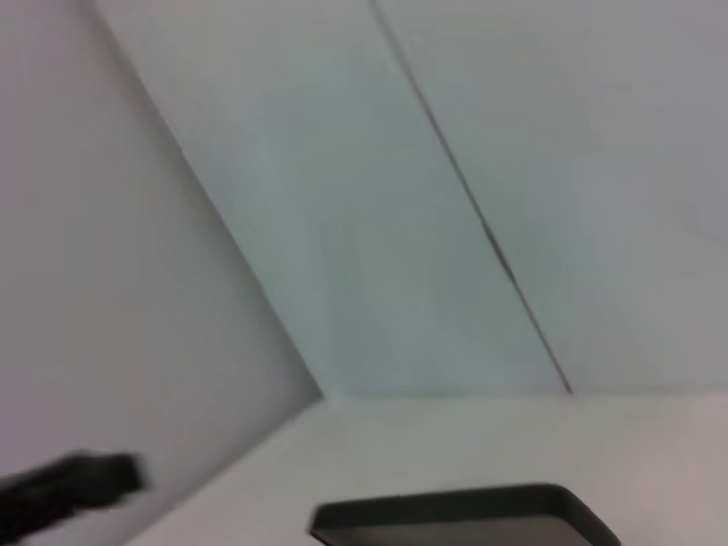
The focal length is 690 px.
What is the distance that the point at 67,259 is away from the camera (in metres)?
0.757

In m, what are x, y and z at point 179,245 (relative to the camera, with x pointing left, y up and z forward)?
(0.230, 0.036, 0.826)

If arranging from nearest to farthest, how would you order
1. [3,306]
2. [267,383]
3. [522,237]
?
[522,237], [3,306], [267,383]

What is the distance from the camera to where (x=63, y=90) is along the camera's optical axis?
2.531 ft

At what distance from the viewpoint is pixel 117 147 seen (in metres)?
0.799

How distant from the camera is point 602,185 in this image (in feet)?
1.499

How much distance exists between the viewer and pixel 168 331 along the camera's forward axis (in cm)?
80.8

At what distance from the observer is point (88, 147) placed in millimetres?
781

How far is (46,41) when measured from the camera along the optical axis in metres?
0.766

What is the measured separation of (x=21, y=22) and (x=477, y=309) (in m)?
0.581

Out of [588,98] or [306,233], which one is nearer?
[588,98]

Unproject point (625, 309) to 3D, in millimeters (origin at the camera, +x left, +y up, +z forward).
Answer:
(-181, -25, 494)

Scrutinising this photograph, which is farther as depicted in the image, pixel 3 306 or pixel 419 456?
pixel 3 306

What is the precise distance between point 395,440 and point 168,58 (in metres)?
0.476

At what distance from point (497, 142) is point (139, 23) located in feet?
1.553

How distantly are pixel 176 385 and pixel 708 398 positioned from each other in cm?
56.6

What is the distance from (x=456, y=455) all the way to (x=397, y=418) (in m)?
0.155

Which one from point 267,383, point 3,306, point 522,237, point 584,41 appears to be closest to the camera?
point 584,41

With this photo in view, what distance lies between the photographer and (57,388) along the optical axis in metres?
0.739

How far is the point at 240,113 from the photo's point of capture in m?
0.718

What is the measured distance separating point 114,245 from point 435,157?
0.419 meters

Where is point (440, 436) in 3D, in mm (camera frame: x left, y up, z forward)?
(-63, -146, 627)
